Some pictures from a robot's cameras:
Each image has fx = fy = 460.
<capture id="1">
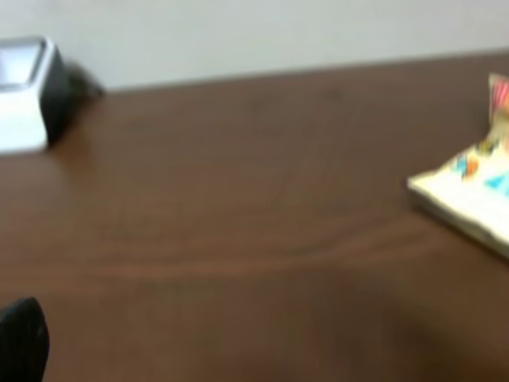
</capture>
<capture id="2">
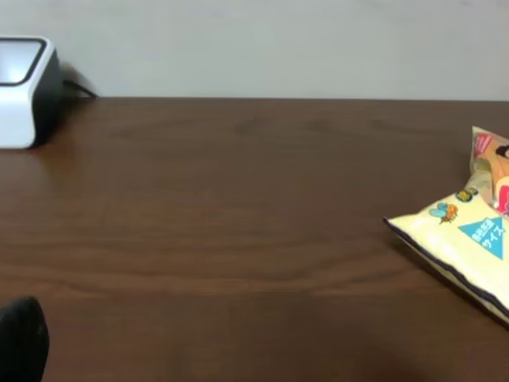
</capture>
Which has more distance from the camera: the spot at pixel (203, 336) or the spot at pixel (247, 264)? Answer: The spot at pixel (247, 264).
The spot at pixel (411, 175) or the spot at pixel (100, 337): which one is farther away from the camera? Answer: The spot at pixel (411, 175).
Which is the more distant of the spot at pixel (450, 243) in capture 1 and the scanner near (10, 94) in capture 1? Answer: The scanner near (10, 94) in capture 1.
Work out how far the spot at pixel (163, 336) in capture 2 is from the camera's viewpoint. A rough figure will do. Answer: Approximately 300 mm.
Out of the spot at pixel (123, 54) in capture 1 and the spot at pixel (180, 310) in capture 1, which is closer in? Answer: The spot at pixel (180, 310) in capture 1.
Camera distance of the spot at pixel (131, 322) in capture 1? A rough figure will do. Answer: Approximately 301 mm.
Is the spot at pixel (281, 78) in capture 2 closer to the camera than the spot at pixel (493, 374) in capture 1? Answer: No.
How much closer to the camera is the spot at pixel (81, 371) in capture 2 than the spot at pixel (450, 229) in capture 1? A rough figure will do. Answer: 59 mm.
